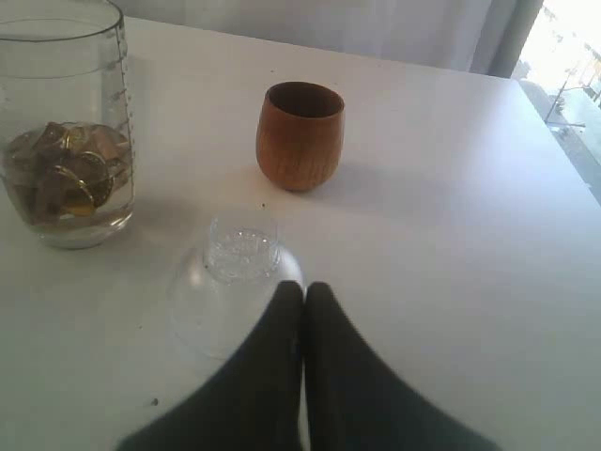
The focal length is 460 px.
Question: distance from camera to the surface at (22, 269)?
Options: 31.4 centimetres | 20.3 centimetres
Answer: 31.4 centimetres

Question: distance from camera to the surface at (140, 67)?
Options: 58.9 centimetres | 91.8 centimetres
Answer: 58.9 centimetres

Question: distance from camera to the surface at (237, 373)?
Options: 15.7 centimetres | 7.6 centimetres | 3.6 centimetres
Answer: 7.6 centimetres

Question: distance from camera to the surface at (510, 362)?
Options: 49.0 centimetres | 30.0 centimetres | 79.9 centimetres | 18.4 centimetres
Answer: 30.0 centimetres

